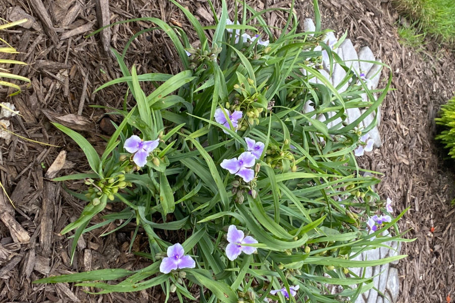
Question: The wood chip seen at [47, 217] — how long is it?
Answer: 103 millimeters

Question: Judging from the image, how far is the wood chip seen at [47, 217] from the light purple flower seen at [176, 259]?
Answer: 209 millimeters

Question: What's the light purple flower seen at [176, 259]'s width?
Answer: 38 millimeters

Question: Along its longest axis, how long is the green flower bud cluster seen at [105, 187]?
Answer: 55 millimeters

